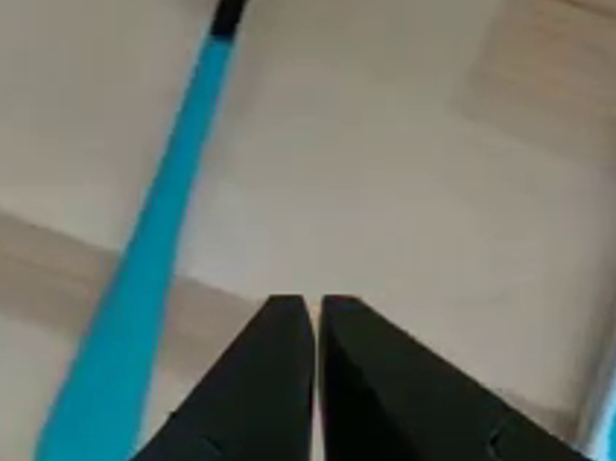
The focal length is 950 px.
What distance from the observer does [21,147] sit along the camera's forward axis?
15.3 centimetres

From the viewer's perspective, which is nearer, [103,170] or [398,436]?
[398,436]

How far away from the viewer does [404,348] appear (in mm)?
92

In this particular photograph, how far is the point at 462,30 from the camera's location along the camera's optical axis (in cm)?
14.5

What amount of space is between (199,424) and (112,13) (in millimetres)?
88

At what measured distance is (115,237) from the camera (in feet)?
0.525

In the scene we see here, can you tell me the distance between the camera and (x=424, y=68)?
0.484 feet

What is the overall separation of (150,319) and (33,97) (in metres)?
0.044

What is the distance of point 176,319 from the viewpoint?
0.548ft

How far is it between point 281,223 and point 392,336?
6.6 centimetres

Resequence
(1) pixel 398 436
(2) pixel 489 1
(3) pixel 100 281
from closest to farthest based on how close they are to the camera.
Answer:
1. (1) pixel 398 436
2. (2) pixel 489 1
3. (3) pixel 100 281

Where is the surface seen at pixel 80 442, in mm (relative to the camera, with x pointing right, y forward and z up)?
(-43, 178, -40)

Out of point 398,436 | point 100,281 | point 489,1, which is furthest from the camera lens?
point 100,281

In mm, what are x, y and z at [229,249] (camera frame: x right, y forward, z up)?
(-14, 161, -3)

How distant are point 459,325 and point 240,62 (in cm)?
5.9

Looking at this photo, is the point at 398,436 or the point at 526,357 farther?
the point at 526,357

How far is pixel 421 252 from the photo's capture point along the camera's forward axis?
0.161 m

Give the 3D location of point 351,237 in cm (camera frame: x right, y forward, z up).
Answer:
(0.7, 16.0, -0.1)

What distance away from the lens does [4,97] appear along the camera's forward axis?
5.88 inches

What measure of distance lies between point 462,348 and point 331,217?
0.034 meters

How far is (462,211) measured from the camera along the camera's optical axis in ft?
0.519

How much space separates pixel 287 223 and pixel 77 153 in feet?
0.120
